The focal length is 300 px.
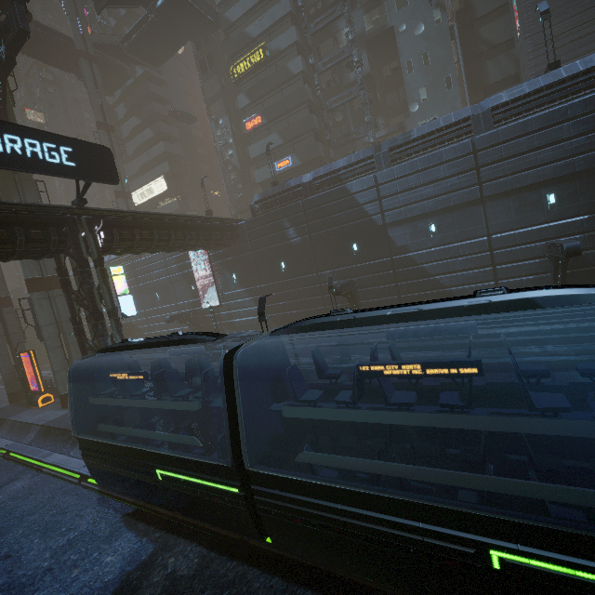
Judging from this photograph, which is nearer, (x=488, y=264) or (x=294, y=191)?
(x=488, y=264)

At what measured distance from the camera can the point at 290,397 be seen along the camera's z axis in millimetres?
7801

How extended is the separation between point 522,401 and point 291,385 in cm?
433

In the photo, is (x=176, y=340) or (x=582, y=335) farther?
(x=582, y=335)

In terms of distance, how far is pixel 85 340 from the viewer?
17594 mm

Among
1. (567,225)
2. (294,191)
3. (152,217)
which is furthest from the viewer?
(294,191)

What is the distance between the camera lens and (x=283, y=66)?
3256 centimetres

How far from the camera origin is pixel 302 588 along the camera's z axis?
23.5 feet

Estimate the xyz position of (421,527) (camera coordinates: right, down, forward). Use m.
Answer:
(2.07, 3.83, 4.96)

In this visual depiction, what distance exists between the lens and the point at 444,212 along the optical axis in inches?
764

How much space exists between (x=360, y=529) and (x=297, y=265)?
69.0ft

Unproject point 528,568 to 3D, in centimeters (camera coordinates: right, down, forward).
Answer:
(333, 390, 429)

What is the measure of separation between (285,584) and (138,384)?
701cm

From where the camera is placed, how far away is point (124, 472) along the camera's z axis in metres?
9.76

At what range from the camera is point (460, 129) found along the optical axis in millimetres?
18594

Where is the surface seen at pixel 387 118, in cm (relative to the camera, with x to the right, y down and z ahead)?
(1064, -2122, 3528)

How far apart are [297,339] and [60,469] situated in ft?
57.1

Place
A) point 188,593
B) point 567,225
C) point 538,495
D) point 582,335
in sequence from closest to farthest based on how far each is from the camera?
point 538,495 < point 188,593 < point 582,335 < point 567,225

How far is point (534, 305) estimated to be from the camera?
4570 mm

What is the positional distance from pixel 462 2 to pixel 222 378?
147 feet

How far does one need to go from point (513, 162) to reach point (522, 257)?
18.2 feet

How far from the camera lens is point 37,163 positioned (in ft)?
42.5
